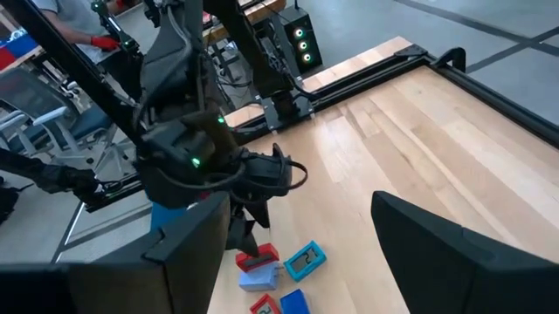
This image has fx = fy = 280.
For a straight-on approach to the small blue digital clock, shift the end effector 4 cm to the right and 26 cm down.
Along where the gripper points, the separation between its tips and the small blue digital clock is 28 cm.
